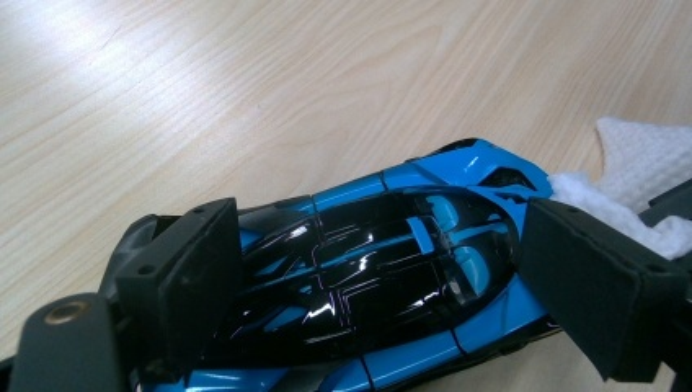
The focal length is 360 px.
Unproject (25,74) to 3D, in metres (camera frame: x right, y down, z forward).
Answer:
(-0.190, -0.072, 0.208)

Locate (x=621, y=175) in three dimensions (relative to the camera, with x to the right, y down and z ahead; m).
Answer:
(0.106, -0.008, 0.136)

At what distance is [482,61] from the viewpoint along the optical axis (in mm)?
187

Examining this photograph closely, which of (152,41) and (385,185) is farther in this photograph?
(152,41)

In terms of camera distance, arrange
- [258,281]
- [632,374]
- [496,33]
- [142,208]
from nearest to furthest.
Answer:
[632,374] < [258,281] < [142,208] < [496,33]

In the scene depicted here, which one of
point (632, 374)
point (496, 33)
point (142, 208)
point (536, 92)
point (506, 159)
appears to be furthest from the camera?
point (496, 33)

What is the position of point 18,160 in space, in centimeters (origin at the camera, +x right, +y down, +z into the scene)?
(-15.9, -1.7, 17.1)

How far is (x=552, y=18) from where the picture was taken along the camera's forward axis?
20.4 cm

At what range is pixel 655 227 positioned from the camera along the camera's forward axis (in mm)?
93

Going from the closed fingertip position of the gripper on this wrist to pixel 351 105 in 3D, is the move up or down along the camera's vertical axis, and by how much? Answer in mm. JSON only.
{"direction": "up", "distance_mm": 53}

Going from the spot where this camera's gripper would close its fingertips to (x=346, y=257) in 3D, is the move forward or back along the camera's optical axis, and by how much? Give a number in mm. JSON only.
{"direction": "back", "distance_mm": 26}

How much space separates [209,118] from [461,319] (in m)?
0.150

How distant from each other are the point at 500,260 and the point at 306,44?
0.167m

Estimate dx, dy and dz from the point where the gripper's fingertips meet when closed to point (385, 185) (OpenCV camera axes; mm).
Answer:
(2, -11, -7)

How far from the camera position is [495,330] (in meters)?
0.085

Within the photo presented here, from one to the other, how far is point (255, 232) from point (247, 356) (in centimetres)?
3.1

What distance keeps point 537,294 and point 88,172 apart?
18.8 cm

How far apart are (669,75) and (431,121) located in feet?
0.398

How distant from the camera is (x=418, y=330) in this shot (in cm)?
8.3

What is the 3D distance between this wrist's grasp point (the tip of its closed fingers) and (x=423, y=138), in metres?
0.064

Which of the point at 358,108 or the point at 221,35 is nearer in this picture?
the point at 358,108

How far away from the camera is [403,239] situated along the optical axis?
89 millimetres

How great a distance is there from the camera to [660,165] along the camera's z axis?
133mm

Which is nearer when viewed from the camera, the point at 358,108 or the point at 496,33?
the point at 358,108

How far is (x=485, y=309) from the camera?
0.087 metres

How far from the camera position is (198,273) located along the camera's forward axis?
6.9 centimetres

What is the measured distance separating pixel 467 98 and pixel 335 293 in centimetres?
13.0
